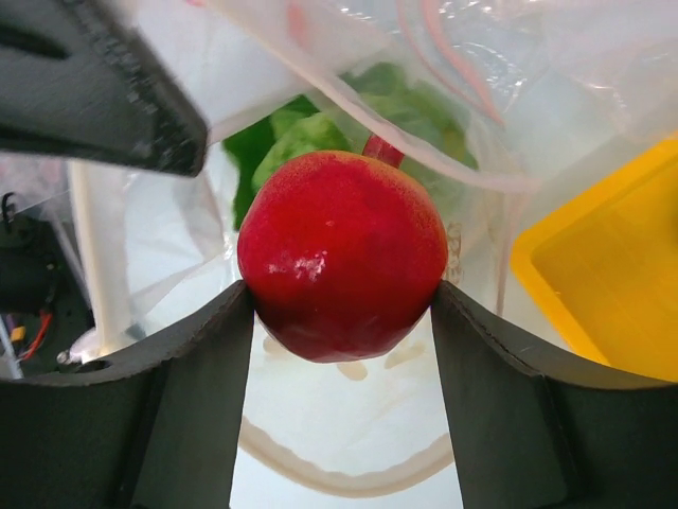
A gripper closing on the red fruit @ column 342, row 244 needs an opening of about 7.1 centimeters.
